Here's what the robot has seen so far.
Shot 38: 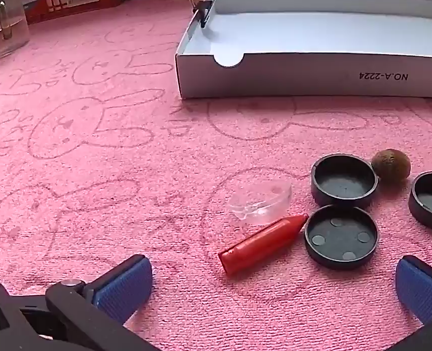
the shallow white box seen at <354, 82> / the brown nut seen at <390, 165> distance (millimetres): 94
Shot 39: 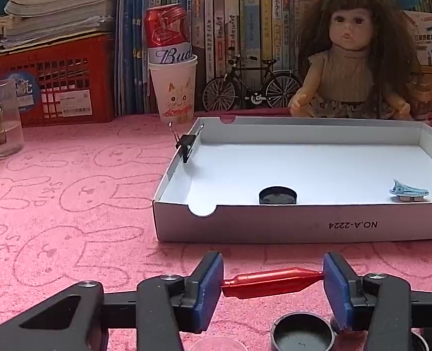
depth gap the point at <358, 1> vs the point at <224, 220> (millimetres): 184
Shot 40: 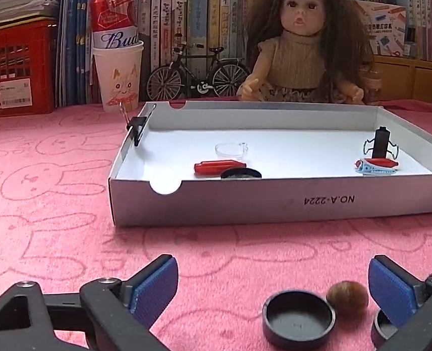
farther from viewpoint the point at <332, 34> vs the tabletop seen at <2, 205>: point at <332, 34>
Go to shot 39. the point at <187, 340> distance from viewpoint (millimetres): 198
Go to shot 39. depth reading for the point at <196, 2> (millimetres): 586
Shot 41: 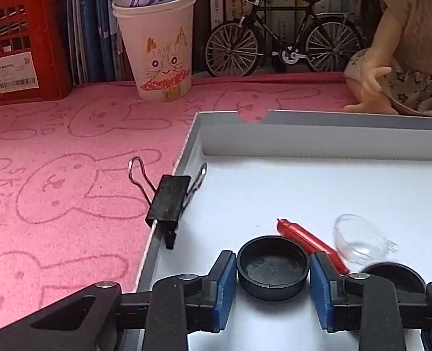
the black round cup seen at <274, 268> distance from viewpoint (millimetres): 165
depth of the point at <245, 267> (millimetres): 166
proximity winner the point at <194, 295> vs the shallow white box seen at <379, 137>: point at <194, 295>
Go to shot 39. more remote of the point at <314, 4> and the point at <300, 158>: point at <314, 4>
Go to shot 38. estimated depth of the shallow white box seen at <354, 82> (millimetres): 248
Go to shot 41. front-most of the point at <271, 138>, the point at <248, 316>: point at <248, 316>
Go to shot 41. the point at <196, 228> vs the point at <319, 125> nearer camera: point at <196, 228>
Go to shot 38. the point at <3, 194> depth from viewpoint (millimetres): 215
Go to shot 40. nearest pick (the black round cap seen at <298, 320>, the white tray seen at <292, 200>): black round cap
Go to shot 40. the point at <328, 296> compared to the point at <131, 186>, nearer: point at <328, 296>
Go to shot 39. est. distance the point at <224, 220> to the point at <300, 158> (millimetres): 188
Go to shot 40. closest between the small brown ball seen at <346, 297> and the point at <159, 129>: small brown ball seen at <346, 297>
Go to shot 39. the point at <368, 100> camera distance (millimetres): 519
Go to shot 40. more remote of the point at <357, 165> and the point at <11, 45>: point at <11, 45>
